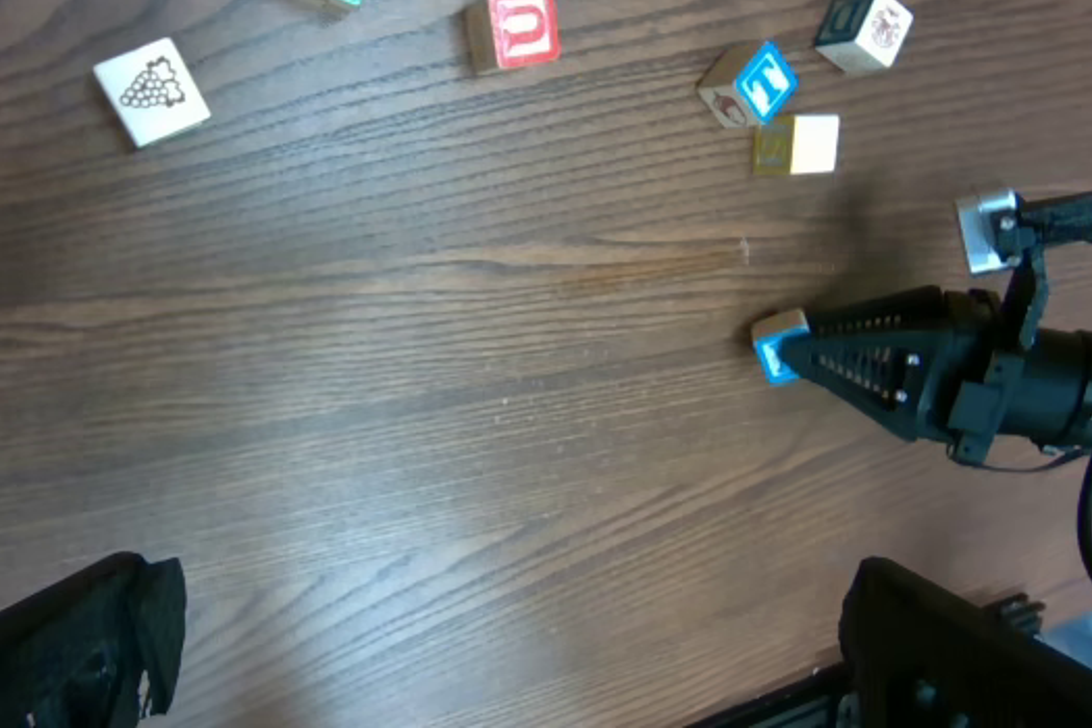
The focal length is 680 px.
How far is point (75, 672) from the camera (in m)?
0.077
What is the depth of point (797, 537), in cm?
48.8
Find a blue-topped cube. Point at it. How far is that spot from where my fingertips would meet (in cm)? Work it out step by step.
Where the fingertips would meet: pixel (476, 593), depth ~ 9.5 cm
Blue-topped cube: pixel (747, 84), depth ~ 33.7 cm
Ahead = object depth - fingertip depth = 33.7 - 9.5 = 24.2 cm
Right of the fingertips ~ 13.4 cm
Down from the fingertips ~ -17.0 cm
Total distance = sqrt(ahead**2 + right**2 + down**2) = sqrt(24.2**2 + 13.4**2 + (-17.0)**2) = 32.5 cm
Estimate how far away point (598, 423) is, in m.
0.397
